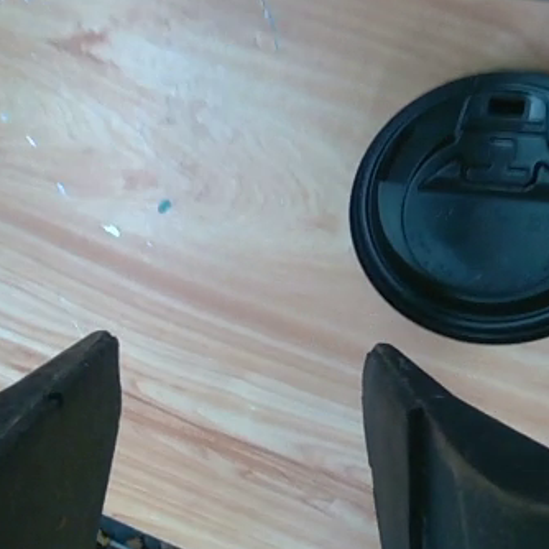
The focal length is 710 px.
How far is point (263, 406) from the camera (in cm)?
28.9
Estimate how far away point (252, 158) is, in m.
0.257
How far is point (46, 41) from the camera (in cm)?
26.1
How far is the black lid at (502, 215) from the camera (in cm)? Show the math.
True size: about 9.0 cm
Edge pixels: (502, 73), (502, 342)
Apparent size = 342 - 73 = 269 px
Depth = focal length * true size / apparent size = 710 * 9.0 / 269 = 23.8 cm
